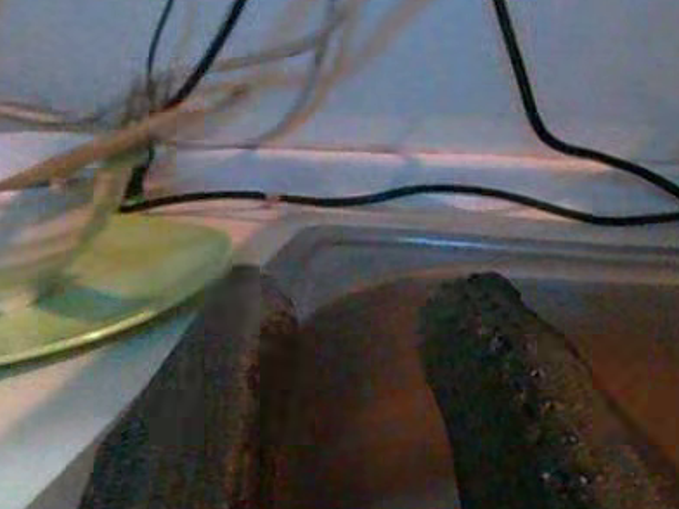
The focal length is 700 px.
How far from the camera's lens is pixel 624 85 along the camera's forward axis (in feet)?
1.398

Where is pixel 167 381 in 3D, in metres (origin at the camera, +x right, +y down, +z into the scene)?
(-0.018, 0.013, 0.072)

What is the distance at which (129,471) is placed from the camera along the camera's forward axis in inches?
2.49

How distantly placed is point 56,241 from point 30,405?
0.244 ft

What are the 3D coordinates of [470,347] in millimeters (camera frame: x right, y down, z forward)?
(16, 12, 87)

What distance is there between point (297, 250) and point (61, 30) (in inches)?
9.89

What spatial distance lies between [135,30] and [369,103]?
17.0 centimetres

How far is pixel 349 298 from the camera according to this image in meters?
0.357

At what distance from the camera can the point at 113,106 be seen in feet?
1.629

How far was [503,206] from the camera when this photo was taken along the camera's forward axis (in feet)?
1.497

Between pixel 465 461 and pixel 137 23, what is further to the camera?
pixel 137 23

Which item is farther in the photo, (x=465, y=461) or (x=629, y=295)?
(x=629, y=295)

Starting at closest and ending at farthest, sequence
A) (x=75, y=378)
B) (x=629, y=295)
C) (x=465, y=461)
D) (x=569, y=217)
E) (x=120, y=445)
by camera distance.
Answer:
(x=120, y=445), (x=465, y=461), (x=75, y=378), (x=629, y=295), (x=569, y=217)

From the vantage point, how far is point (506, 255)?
1.296 ft

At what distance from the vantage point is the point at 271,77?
0.469 meters

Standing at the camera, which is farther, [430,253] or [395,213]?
[395,213]

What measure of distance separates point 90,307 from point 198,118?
219mm

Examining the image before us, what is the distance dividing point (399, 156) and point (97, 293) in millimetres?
231

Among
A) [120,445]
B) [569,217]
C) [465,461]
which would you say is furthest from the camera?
[569,217]

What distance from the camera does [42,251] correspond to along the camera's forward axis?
28.5 centimetres

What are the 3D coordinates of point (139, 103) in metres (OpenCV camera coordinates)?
(-0.143, -0.108, 0.490)

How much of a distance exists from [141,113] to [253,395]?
17.92 inches

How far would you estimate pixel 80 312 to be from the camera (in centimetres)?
30.8
